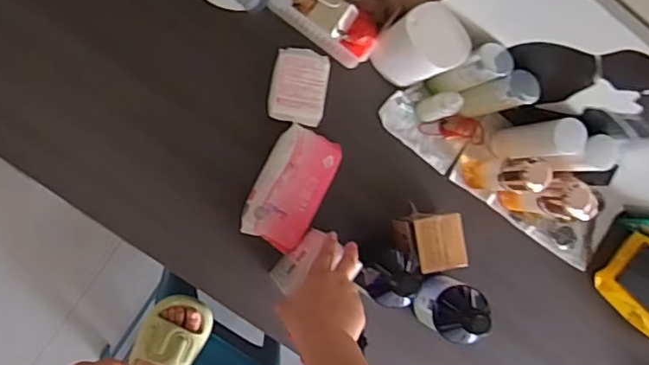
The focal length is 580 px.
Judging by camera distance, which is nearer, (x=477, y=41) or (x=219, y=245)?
(x=477, y=41)

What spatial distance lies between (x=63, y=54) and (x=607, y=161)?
749 millimetres

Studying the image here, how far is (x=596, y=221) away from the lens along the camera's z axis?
0.953 meters

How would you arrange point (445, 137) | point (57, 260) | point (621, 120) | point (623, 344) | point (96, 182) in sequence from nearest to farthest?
point (621, 120), point (96, 182), point (445, 137), point (623, 344), point (57, 260)

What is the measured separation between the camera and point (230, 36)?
82.3cm

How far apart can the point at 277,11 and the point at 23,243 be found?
1.073 meters

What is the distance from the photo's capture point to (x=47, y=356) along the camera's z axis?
56.47 inches

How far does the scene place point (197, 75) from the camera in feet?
2.707

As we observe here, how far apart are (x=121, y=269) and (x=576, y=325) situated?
1100mm

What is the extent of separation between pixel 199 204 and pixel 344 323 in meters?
0.315

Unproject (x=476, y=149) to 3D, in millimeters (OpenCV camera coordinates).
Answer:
(228, -50, 892)

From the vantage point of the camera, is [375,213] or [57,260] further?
[57,260]

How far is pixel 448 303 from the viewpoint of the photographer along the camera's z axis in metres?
0.779

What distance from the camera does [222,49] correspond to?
82.3 centimetres

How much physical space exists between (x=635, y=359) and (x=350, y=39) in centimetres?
70.5

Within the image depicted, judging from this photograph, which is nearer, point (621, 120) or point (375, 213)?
point (621, 120)

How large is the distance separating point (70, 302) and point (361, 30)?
114.6 centimetres

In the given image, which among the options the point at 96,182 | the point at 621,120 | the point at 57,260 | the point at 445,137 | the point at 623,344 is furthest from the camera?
the point at 57,260

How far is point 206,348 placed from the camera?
3.590 ft

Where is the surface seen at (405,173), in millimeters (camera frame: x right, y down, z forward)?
(120, -13, 878)

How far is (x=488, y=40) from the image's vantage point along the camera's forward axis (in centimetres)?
71.5

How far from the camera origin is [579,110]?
2.449 ft

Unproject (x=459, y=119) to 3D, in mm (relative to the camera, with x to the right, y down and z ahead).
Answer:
(199, -93, 882)
